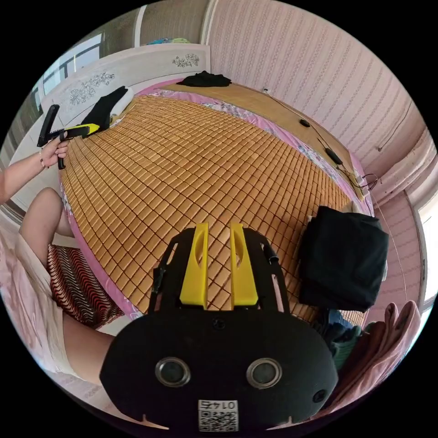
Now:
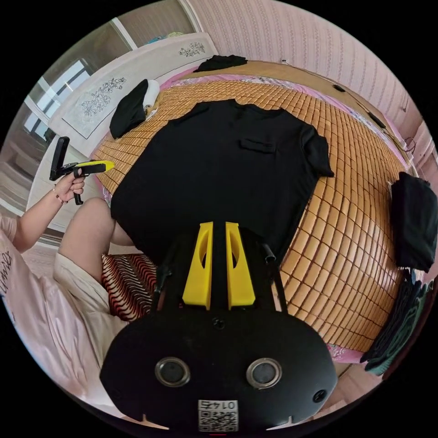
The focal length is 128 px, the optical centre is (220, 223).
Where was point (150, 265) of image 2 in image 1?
[83, 261]
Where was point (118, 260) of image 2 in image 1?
[59, 251]
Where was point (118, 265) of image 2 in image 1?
[59, 255]
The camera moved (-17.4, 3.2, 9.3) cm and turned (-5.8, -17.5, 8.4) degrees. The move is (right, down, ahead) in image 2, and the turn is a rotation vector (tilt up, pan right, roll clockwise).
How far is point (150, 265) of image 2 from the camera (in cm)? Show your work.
Match in image 1: (83, 261)
Lens distortion: too large to triangulate
Depth by eye ≈ 42.9 cm
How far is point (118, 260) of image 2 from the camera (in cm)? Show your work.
Match in image 1: (59, 251)
Lens distortion: too large to triangulate
Depth by eye ≈ 36.0 cm
